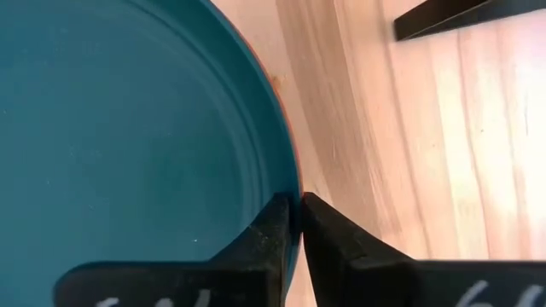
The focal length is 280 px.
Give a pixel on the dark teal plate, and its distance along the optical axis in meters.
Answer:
(128, 128), 0.130 meters

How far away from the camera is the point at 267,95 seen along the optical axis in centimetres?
12.2

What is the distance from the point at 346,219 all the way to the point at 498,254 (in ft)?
0.486

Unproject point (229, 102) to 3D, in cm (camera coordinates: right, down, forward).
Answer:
(-1.9, -2.4, 12.7)

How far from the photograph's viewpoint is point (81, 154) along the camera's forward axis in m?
0.131

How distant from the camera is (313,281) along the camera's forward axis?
8.9 cm

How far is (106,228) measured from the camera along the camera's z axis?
0.138 meters

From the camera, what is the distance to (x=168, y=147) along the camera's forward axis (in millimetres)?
132

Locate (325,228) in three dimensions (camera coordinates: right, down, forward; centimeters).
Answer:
(1.5, 2.0, 7.5)

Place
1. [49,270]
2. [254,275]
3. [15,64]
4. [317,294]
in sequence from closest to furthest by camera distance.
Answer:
[254,275], [317,294], [15,64], [49,270]

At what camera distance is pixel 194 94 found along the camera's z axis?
0.126 metres

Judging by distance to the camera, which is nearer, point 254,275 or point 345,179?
point 254,275

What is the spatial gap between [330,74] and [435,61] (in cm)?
5.6

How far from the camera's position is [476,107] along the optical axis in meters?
0.147

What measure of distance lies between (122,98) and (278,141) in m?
0.074

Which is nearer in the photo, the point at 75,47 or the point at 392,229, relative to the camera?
the point at 75,47

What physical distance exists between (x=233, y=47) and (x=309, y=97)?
4.3cm

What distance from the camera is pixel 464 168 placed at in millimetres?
152
